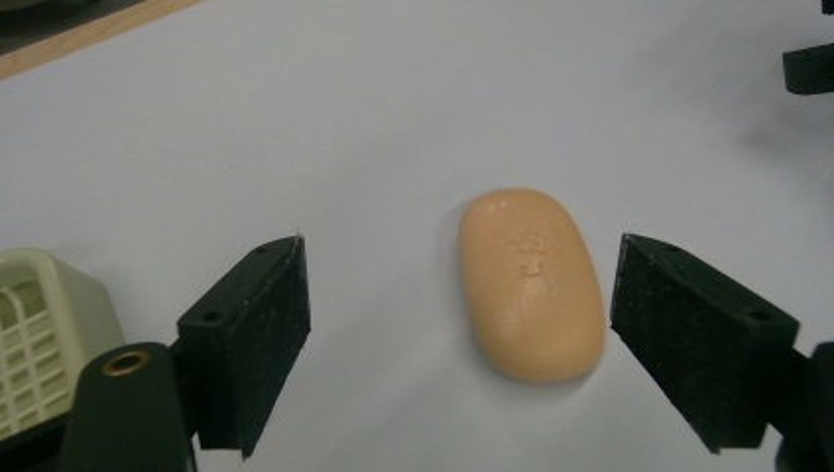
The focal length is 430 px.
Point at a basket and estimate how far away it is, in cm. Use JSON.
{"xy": [40, 335], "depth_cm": 17.4}
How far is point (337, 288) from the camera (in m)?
0.20
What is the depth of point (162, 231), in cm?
22.0
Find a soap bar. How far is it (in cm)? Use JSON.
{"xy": [532, 286], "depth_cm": 17.4}
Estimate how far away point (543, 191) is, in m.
0.23
